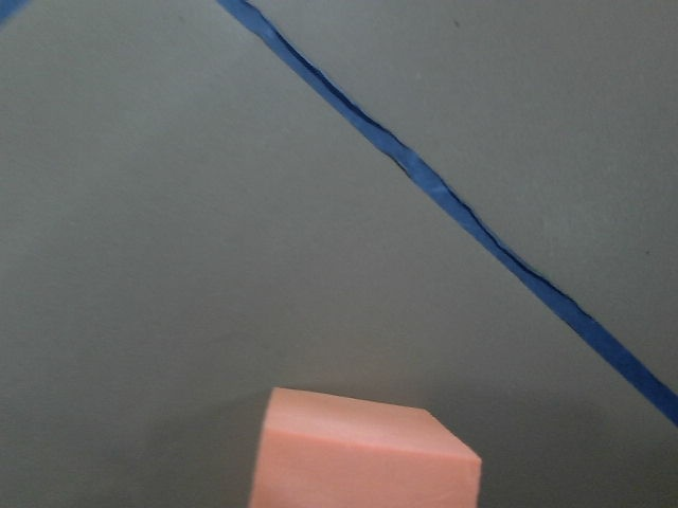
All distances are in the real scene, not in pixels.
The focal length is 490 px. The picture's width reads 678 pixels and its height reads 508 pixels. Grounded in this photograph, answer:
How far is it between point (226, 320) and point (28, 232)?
0.084 metres

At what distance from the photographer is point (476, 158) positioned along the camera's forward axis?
0.692 feet

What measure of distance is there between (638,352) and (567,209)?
68mm

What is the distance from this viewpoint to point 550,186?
0.213 meters

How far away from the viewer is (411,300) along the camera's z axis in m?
0.203

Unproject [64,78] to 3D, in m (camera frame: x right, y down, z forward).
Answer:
(-0.111, -0.072, 0.197)

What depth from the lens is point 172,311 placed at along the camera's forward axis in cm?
19.3

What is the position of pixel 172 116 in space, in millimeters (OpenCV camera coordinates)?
(-68, -57, 200)

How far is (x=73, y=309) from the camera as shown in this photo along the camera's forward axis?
190 millimetres

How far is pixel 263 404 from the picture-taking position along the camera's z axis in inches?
7.60

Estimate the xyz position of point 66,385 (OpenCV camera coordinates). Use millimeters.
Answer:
(-104, 49, 187)

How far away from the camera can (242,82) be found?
20.4 cm

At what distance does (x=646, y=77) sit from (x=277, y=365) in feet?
0.681

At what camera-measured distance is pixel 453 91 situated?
0.698ft

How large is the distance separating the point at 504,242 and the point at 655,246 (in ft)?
0.225

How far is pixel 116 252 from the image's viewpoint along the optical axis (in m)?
0.193

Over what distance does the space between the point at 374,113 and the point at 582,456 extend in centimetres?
16.7

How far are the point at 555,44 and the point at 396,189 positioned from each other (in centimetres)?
9.9
